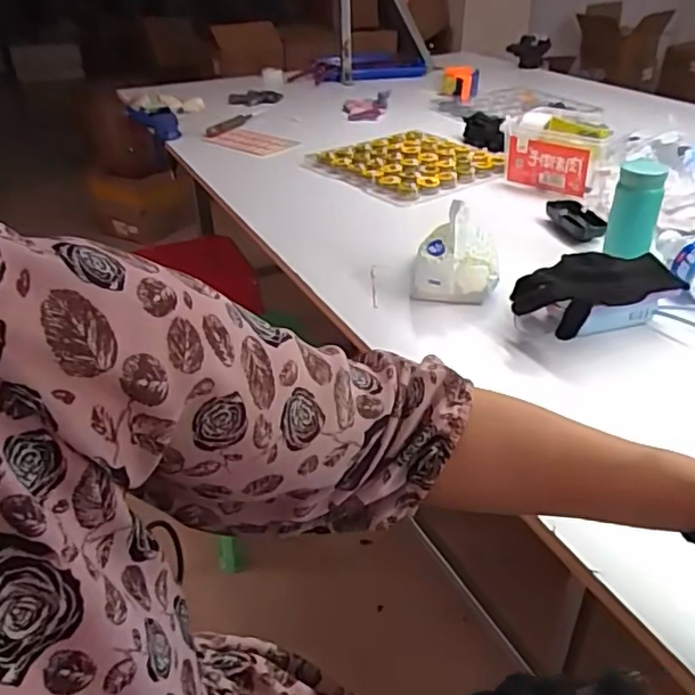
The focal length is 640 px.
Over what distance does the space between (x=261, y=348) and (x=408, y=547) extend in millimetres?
1182

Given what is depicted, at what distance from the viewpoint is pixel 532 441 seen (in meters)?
0.362

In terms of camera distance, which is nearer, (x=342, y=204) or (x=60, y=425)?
(x=60, y=425)

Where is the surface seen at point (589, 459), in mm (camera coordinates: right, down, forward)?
(135, 63, 355)

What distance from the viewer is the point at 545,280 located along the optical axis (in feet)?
2.306

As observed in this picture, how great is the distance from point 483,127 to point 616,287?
70.8 cm

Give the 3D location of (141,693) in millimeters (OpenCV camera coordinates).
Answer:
(-82, 138, 255)

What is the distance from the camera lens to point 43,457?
0.225 meters

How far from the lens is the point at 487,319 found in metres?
0.757

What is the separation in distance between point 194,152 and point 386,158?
454mm

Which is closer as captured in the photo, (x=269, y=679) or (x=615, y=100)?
(x=269, y=679)

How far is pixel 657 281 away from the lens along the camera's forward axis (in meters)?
0.697

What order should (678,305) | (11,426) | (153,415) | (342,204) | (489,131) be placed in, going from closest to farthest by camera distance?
(11,426), (153,415), (678,305), (342,204), (489,131)

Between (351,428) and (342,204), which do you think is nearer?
(351,428)

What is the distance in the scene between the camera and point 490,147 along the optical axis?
4.140ft

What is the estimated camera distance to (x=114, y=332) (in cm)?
23.0

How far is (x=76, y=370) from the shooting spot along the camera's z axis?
220 millimetres

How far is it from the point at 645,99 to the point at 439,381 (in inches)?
63.60

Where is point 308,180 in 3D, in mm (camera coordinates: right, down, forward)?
(-75, -318, 1214)

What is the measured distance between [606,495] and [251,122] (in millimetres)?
1350

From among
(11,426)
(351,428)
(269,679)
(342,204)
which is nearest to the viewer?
(11,426)

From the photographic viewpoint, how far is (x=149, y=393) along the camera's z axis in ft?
0.779

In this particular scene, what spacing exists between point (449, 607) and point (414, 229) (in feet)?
2.455
